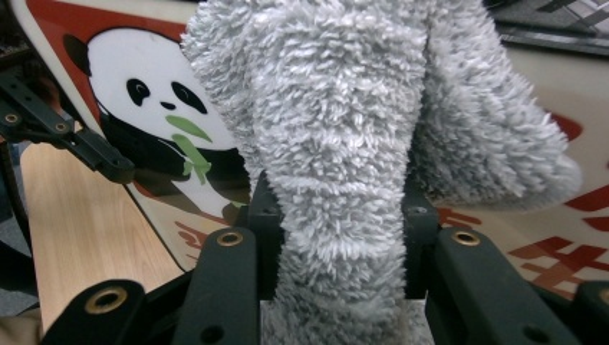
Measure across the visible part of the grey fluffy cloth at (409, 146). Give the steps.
Actual size ≈ 7.0 cm
Opposite edges: (270, 185), (542, 109)
Size in the image = √((542 - 270)² + (185 - 109)²) = 282 px
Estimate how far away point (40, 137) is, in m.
0.189
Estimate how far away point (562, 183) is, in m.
0.077
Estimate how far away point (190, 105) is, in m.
0.146
